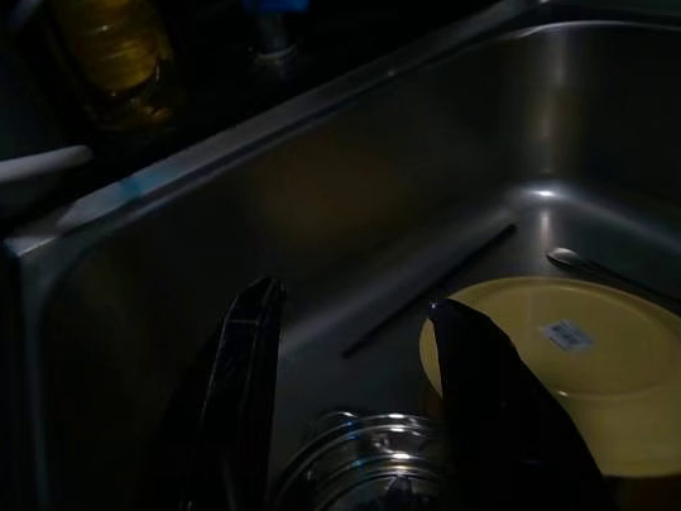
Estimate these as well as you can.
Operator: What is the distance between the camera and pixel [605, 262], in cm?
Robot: roughly 46.1 cm
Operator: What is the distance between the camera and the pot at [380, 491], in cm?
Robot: roughly 33.7 cm
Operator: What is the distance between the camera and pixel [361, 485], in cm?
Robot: roughly 33.9 cm
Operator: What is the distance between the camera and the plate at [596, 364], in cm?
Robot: roughly 35.5 cm
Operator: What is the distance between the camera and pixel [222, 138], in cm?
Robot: roughly 36.8 cm
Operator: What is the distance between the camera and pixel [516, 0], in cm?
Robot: roughly 44.6 cm
